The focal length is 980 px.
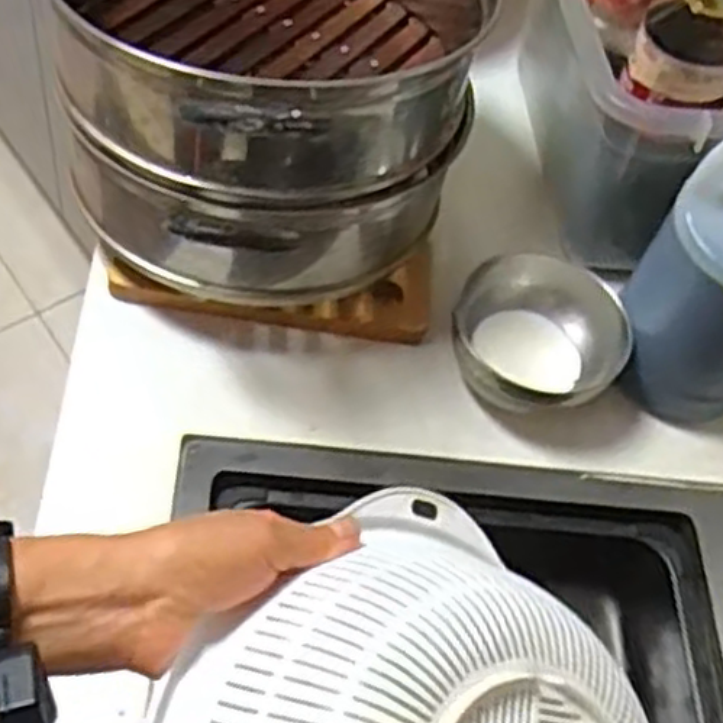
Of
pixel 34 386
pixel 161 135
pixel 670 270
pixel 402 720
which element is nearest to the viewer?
pixel 402 720

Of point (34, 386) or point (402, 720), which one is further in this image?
point (34, 386)

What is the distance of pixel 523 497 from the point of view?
2.398 ft

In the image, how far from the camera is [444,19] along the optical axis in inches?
32.15

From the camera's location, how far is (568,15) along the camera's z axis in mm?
763

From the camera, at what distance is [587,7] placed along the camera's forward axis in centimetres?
75.6

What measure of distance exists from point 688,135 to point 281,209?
282mm

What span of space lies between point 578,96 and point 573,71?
20 millimetres

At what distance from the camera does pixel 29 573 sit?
15.81 inches

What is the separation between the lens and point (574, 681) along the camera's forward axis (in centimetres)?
44.0

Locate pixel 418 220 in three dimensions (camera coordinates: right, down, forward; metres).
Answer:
(0.041, -0.106, 0.743)

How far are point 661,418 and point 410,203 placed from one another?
9.88 inches

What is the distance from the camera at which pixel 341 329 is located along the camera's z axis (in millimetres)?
766

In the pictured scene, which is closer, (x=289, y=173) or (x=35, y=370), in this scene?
(x=289, y=173)

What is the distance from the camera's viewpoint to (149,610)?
16.20 inches

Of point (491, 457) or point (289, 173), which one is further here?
point (491, 457)

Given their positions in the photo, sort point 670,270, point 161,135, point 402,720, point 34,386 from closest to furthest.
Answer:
point 402,720 → point 161,135 → point 670,270 → point 34,386

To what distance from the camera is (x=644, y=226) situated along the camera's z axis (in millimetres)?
788

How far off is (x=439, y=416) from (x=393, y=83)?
25.7 centimetres

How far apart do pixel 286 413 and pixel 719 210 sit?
1.075 feet

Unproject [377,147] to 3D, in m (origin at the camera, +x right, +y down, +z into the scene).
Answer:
(0.010, -0.140, 0.640)

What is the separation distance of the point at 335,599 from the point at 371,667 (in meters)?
0.039

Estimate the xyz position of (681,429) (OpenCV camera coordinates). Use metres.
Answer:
(0.239, 0.050, 0.772)
